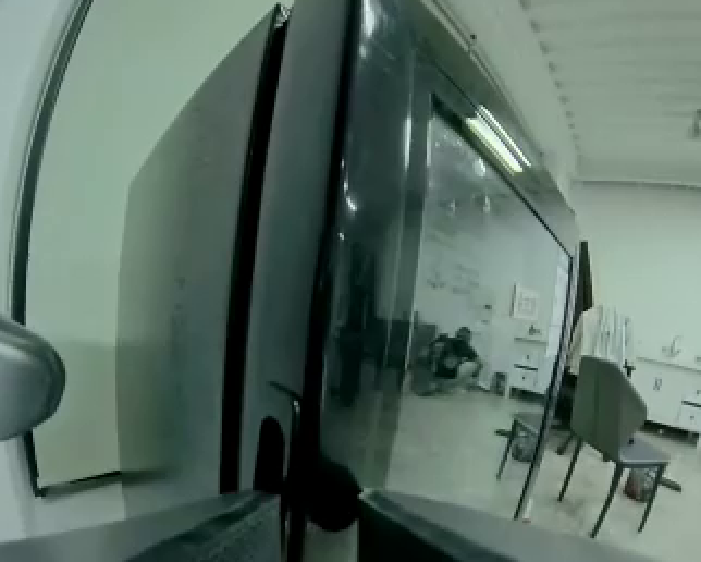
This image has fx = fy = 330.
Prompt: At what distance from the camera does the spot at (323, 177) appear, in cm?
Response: About 9.6 cm.

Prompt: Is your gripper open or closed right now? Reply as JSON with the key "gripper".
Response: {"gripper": "open"}

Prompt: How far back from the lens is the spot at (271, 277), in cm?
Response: About 10.5 cm.

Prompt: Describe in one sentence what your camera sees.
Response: A tall, dark, glossy cabinet-like object stands close in front of the gripper, its shiny surface reflecting a crouching person, with a chair and white drawers in the room to the right.

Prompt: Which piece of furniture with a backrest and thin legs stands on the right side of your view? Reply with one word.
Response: Chair

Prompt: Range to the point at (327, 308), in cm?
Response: About 9.2 cm.

